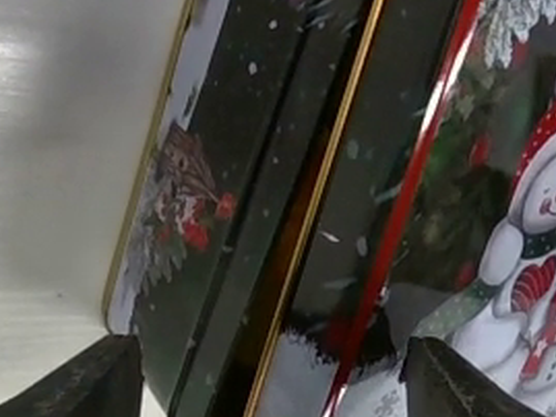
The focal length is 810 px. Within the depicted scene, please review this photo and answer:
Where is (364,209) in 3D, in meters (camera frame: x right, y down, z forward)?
(0.015, 0.000, 0.137)

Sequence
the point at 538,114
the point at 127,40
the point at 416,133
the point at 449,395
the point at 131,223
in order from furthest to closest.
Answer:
the point at 131,223 > the point at 127,40 > the point at 538,114 > the point at 416,133 > the point at 449,395

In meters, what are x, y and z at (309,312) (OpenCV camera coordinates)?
(0.006, 0.019, 0.144)

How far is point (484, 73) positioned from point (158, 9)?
0.081 metres

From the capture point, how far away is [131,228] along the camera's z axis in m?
0.207

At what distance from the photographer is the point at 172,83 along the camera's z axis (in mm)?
191

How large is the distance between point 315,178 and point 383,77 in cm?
2.2

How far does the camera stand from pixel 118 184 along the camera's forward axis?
202 mm

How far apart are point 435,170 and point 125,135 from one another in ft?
0.284

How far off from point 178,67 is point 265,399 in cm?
8.1

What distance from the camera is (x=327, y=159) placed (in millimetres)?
143

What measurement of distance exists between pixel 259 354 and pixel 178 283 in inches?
1.25

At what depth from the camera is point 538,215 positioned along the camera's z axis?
169 millimetres

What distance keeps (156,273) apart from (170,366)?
23 millimetres

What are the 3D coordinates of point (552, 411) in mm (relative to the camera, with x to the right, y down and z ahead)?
(77, 57, 221)

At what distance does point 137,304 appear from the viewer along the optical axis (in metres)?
0.202

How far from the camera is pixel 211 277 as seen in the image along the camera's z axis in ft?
0.571

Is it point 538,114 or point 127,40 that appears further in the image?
point 127,40

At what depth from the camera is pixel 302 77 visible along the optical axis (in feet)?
0.493

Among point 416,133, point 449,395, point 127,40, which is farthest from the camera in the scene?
point 127,40

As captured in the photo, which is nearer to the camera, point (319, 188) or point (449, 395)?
point (449, 395)

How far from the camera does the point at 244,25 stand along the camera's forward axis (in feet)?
0.548
